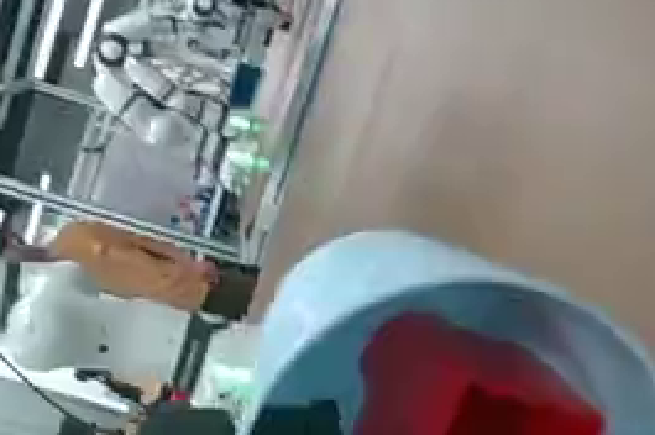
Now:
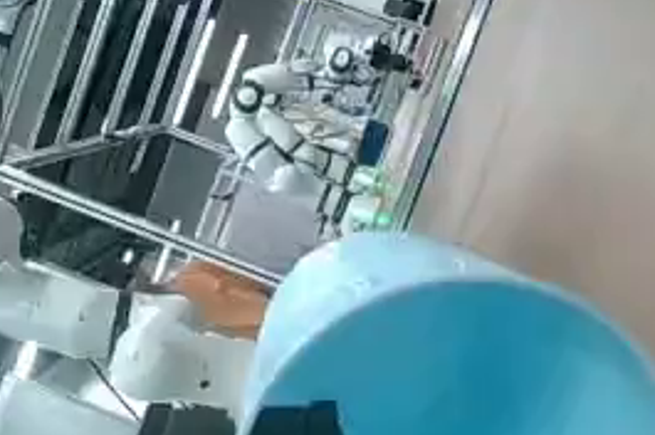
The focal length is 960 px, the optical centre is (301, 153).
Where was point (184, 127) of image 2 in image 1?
[47, 80]
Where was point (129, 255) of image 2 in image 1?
out of view
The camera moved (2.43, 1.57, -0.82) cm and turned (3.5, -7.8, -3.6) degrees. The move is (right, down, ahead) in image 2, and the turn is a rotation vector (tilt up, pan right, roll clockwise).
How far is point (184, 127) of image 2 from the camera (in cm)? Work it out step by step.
In image 1: (47, 80)
Lens distortion: small
Without the rotation = (47, 80) rotated by (-3.5, 7.8, 3.6) degrees = (186, 129)
Shift in x = 186 - 184 = 2 px, too small to triangulate
Depth by eye: about 585.7 cm
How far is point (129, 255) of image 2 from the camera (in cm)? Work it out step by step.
In image 1: out of view, so can't triangulate
Depth by eye: about 507.9 cm
